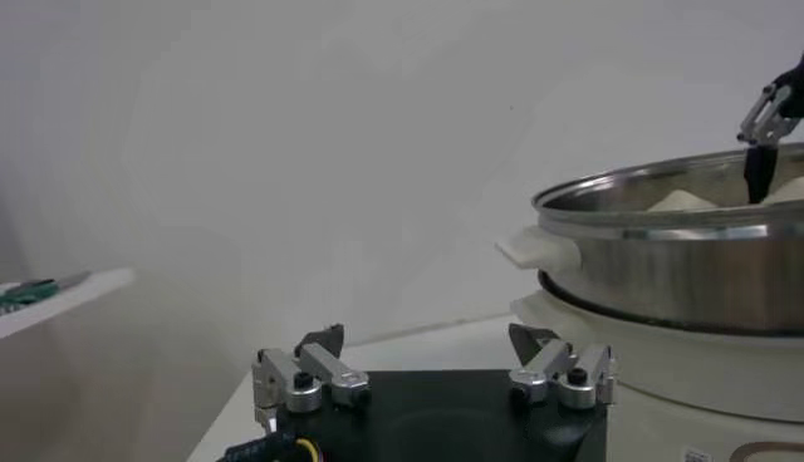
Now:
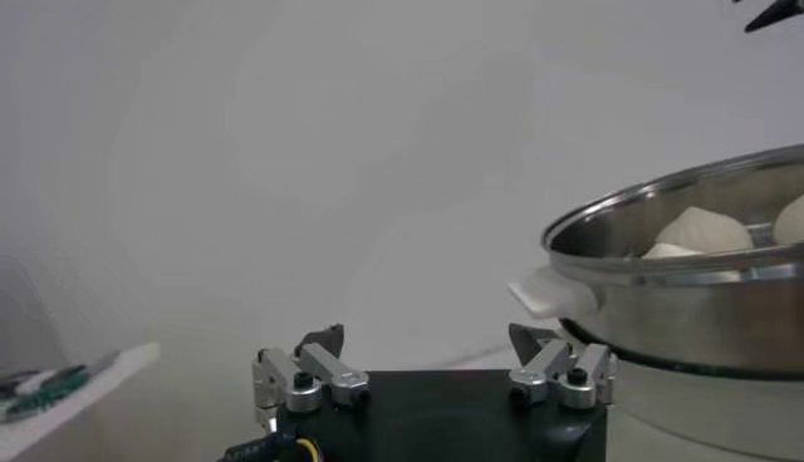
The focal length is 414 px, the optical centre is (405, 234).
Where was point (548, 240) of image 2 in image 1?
[539, 202]
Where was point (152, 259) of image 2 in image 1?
[135, 186]
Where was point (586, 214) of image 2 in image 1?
[579, 187]
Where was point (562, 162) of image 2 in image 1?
[558, 143]
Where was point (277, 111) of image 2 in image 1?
[281, 50]
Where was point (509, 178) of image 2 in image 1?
[505, 152]
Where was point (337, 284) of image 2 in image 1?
[321, 235]
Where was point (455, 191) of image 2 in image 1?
[450, 157]
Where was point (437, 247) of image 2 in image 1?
[425, 211]
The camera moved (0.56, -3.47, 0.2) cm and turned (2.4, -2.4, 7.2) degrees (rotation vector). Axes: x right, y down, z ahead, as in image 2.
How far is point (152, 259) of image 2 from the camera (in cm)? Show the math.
In image 1: (135, 186)
Lens distortion: small
Without the rotation = (135, 186) rotated by (-2.4, 2.4, -7.2) degrees = (157, 237)
Shift in y = 237 - 259 = -22 px
Pixels from centre = 237 - 234 = 3 px
Depth = (focal length * move down - pixels from centre * move ahead) / shift = (414 * (-3.47) - 3 * 0.2) / (-22) = (-1436.58 - 0.6) / (-22) = -1437.18 / (-22) = 65.3 cm
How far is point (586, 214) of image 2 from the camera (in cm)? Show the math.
In image 1: (579, 187)
Lens distortion: small
Without the rotation = (579, 187) rotated by (-2.4, 2.4, -7.2) degrees = (592, 181)
Shift in y = 181 - 214 = -33 px
Pixels from centre = 181 - 234 = -53 px
Depth = (focal length * move down - pixels from centre * move ahead) / shift = (414 * (-3.47) - (-53) * 0.2) / (-33) = (-1436.58 - (-10.6)) / (-33) = -1425.98 / (-33) = 43.2 cm
